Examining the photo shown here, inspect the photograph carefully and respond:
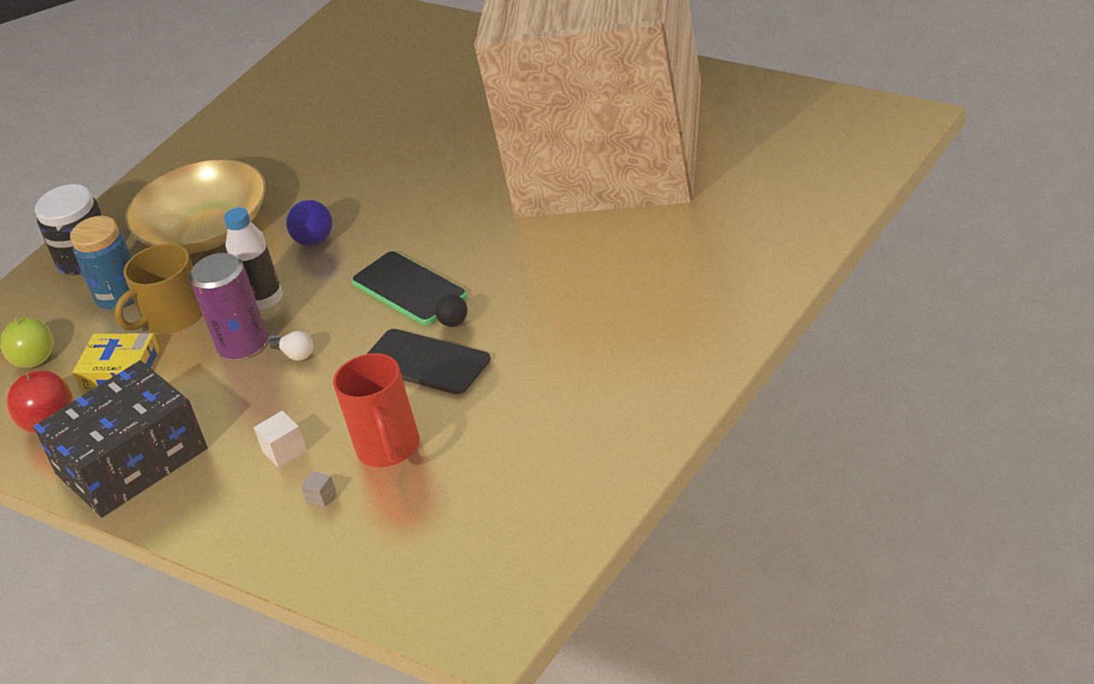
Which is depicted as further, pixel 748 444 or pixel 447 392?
pixel 748 444

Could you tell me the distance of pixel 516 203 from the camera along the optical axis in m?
2.568

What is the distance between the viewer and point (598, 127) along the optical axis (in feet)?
8.134

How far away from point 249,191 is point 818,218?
2.529 feet

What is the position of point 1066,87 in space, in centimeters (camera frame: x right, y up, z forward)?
(98.3, 48.2, 380.0)

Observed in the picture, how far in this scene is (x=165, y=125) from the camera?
14.042 ft

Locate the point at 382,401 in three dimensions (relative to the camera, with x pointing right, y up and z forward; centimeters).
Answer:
(-18.1, -6.5, 220.7)

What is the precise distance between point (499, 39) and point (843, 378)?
3.661ft

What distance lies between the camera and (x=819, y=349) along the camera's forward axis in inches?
132.23

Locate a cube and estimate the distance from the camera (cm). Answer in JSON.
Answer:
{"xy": [318, 488], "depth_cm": 221.8}

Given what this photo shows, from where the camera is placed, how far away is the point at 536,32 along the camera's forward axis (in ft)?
7.922

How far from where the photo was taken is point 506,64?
243.2cm

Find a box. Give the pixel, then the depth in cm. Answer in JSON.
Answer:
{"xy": [120, 438], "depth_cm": 226.2}

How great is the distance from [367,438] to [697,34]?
214.0 cm

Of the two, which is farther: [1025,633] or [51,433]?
[1025,633]

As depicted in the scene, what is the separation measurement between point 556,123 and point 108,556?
4.101 ft

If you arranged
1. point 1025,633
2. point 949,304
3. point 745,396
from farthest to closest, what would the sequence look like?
point 949,304 → point 1025,633 → point 745,396

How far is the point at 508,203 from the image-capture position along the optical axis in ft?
8.560

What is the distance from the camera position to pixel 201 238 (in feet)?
8.752
